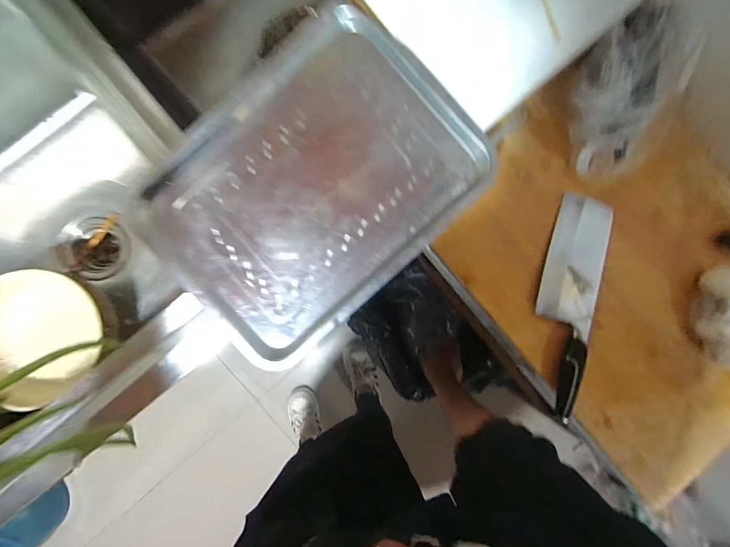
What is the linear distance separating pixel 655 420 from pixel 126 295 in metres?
0.85

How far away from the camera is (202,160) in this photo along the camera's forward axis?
35.2cm

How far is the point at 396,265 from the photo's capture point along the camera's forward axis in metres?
0.35

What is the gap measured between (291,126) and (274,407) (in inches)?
39.69

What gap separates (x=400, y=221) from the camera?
360 mm

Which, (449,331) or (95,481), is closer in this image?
(449,331)

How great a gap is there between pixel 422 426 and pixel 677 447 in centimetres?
60.8

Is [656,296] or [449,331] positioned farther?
[449,331]

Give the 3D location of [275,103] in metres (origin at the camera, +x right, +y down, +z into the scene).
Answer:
(-0.098, -0.186, 0.354)

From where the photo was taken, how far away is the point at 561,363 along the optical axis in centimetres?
43.2

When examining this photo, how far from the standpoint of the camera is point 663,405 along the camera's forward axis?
439mm

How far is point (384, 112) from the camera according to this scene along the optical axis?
35.9 cm

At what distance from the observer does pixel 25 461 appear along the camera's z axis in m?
0.24

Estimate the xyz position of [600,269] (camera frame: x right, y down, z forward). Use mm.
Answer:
(317, -6, 436)

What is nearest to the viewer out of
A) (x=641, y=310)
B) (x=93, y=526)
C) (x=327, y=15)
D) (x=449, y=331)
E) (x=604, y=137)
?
(x=327, y=15)

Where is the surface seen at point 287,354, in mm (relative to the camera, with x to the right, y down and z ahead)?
(-85, 88, 352)

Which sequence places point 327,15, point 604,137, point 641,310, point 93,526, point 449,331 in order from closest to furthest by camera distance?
point 327,15 < point 604,137 < point 641,310 < point 449,331 < point 93,526

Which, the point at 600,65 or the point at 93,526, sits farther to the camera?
the point at 93,526

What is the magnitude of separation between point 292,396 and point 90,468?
2.411 feet

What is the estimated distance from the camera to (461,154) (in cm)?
35.4

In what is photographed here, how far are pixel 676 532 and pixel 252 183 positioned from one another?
1.48 meters

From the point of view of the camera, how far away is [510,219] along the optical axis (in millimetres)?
430

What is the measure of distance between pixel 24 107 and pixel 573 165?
939 millimetres
